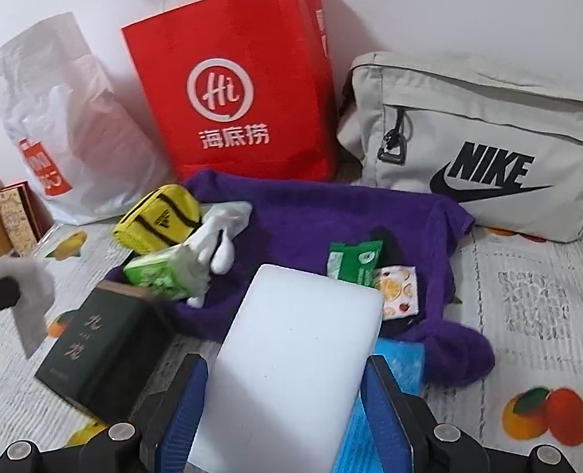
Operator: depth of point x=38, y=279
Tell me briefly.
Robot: 17.3 cm, roughly.
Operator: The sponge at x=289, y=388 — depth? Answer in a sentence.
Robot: The sponge at x=289, y=388 sits about 10.7 cm away.
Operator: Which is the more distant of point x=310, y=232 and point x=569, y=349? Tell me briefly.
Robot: Point x=310, y=232.
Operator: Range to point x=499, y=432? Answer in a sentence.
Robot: Its depth is about 20.7 cm.
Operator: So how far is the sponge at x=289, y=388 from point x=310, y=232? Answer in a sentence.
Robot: That's roughly 31.0 cm.
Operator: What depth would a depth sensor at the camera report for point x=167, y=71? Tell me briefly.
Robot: Roughly 40.2 cm.
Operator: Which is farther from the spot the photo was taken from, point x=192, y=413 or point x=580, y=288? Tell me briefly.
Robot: Point x=580, y=288, by depth.
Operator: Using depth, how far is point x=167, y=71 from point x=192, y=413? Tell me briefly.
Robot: About 42.4 cm.
